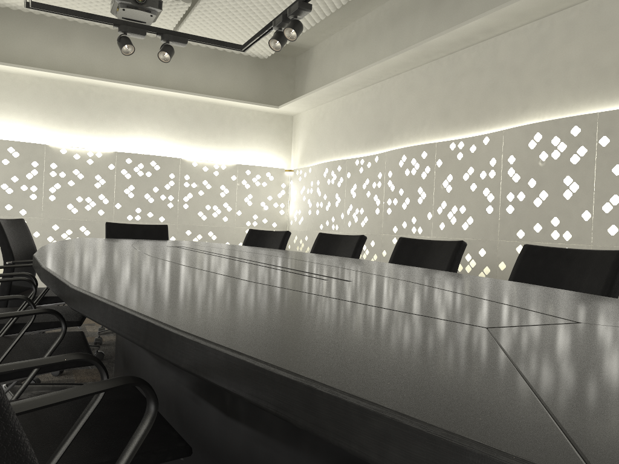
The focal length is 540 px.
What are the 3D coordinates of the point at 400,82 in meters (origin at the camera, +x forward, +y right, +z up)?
(4.20, 0.71, 1.17)

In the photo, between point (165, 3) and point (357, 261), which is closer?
point (357, 261)

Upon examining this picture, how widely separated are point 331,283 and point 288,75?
510 centimetres

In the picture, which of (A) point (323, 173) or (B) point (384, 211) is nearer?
(B) point (384, 211)

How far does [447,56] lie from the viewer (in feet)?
12.2

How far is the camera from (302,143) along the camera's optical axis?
5.72 m

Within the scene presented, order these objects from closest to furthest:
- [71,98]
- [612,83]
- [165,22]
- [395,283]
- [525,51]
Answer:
[395,283] < [612,83] < [525,51] < [165,22] < [71,98]

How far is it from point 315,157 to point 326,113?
1.50 ft

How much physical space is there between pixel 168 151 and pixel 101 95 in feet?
2.63

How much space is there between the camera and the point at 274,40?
3320mm

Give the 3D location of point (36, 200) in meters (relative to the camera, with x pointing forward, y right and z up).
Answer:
(4.71, -2.40, 0.27)

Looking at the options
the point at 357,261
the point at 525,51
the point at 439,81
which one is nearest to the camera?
the point at 357,261

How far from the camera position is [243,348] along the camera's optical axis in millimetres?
505

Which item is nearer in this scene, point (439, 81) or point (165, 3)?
point (439, 81)

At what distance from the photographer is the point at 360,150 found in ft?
15.4

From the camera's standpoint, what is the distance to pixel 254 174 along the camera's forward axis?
221 inches

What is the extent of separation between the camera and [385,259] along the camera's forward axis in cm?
416

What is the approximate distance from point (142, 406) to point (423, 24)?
3635mm

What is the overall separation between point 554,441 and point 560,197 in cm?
276

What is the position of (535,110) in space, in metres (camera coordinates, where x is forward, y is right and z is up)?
(3.04, 1.28, 0.69)

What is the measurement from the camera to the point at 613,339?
25.4 inches

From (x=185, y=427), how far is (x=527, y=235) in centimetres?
234

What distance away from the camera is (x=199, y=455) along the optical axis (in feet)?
3.84
